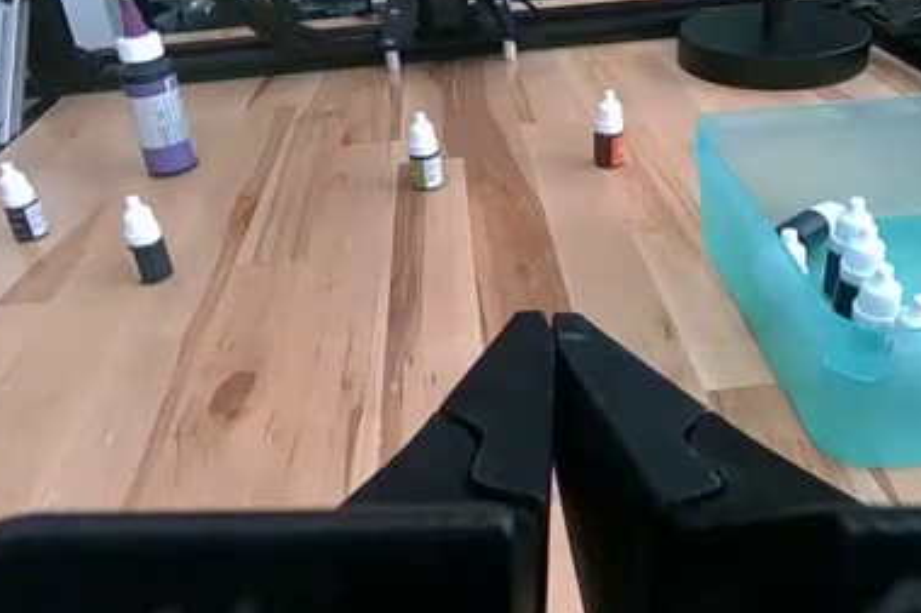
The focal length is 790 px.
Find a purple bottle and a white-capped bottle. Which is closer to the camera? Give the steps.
Purple bottle: pixel (146, 73), depth ≈ 51.7 cm
White-capped bottle: pixel (18, 195), depth ≈ 46.9 cm
Depths: 46.9 < 51.7
Answer: white-capped bottle
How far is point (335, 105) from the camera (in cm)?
65.3
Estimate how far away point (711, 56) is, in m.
0.629
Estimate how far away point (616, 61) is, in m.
0.693
